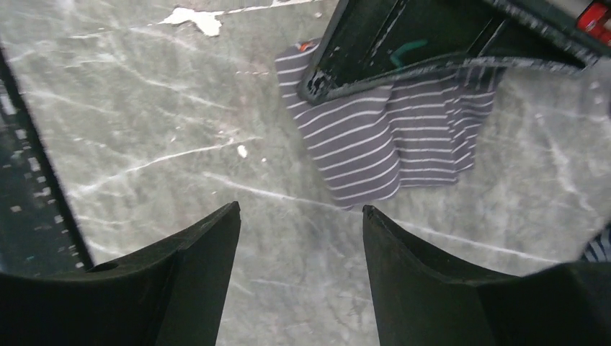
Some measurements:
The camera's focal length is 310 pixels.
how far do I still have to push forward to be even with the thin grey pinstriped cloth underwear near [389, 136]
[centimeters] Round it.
~4cm
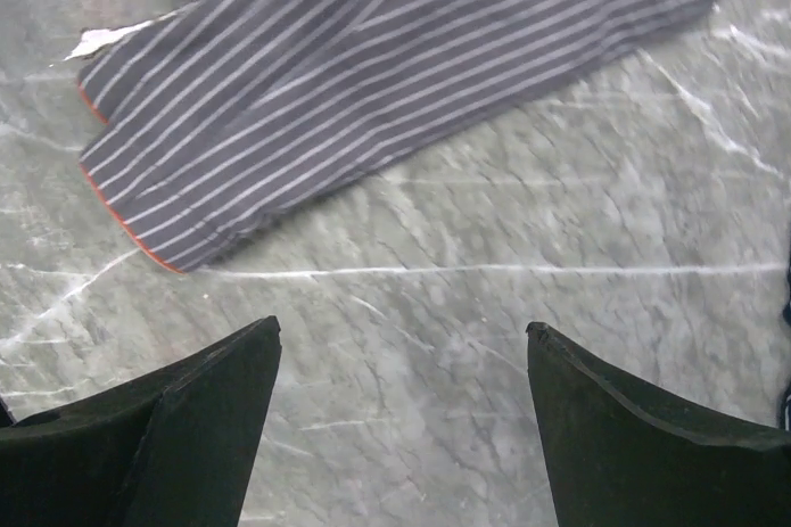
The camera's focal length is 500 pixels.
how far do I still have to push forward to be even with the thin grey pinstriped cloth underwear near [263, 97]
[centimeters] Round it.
~8cm
